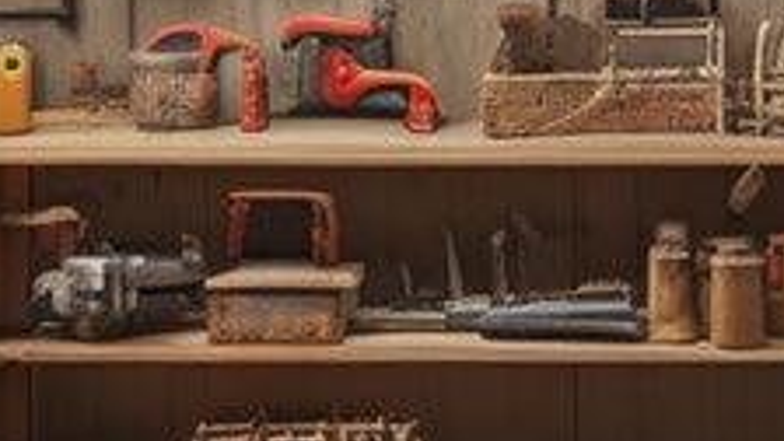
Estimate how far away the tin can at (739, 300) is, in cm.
485.2
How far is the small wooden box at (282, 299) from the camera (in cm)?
485.2
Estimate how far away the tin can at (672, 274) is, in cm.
493.4
